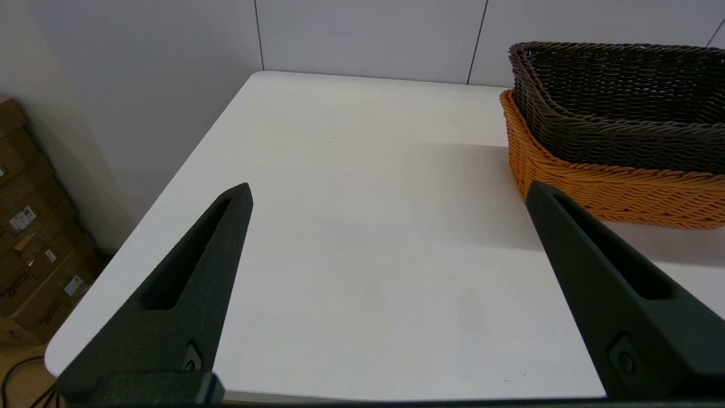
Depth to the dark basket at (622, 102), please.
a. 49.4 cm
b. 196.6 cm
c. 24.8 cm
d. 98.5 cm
a. 49.4 cm
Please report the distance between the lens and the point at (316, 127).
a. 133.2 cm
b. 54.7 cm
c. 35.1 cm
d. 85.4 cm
b. 54.7 cm
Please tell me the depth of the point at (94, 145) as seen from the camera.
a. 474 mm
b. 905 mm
b. 905 mm
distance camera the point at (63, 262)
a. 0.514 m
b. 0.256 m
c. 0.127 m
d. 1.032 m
d. 1.032 m
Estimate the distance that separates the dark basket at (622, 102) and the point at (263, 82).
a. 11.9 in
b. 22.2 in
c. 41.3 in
b. 22.2 in
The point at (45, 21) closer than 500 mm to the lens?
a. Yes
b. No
b. No
